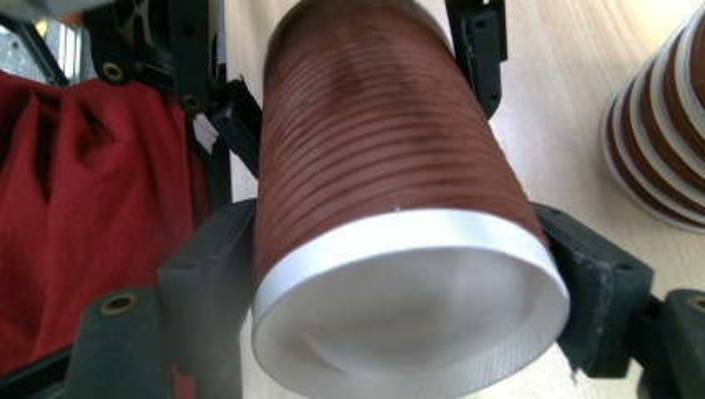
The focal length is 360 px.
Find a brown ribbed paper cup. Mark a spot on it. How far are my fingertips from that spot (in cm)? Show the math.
Where the fingertips would meet: pixel (380, 220), depth ≈ 11.2 cm
Brown ribbed paper cup: pixel (413, 298), depth ≈ 6.2 cm
Ahead = object depth - fingertip depth = 6.2 - 11.2 = -5.0 cm
Right of the fingertips ≈ 0.2 cm
Down from the fingertips ≈ 1.1 cm
Straight-line distance = sqrt(ahead^2 + right^2 + down^2) = sqrt((-5.0)^2 + 0.2^2 + 1.1^2) = 5.1 cm
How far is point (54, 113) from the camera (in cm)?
27.1
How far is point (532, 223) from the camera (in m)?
0.066
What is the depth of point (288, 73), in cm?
9.0
